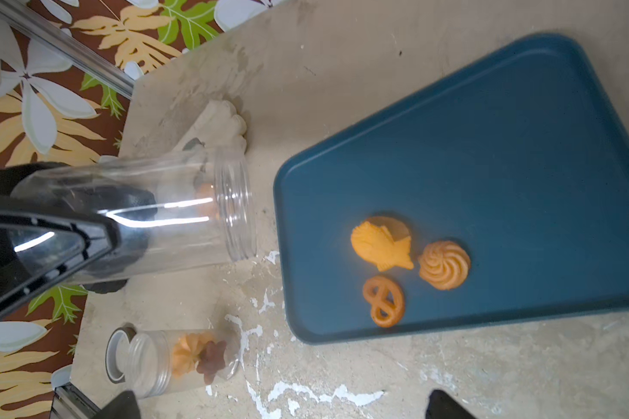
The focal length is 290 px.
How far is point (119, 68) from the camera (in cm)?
72.8
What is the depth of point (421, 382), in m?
0.264
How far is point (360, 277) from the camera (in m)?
0.311
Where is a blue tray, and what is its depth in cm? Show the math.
Location: (501, 160)
Edges: (462, 69), (491, 324)
Span in the image = √((491 - 462)² + (324 - 69)²) = 257 px
Real span ≈ 22.4 cm
Distance from the camera = focal length · real span / span in the image = 290 · 22.4 / 257 = 25.3 cm
